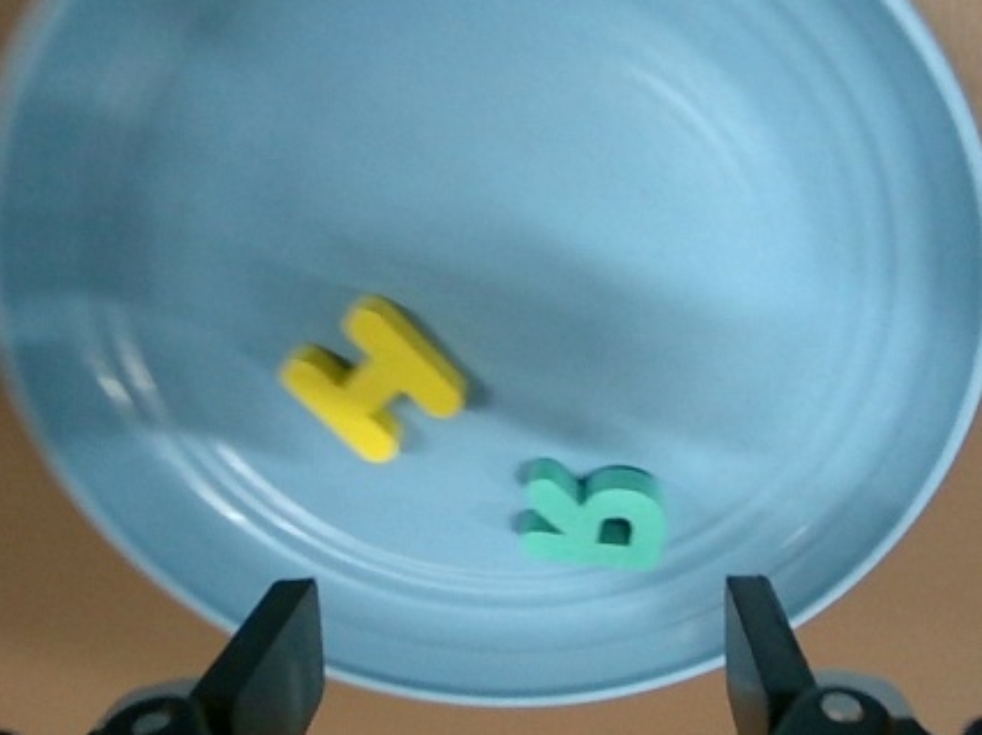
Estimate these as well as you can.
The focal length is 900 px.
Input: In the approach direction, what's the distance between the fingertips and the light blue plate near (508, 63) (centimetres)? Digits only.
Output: 2.1
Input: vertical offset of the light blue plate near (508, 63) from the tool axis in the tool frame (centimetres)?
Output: up: 10.0
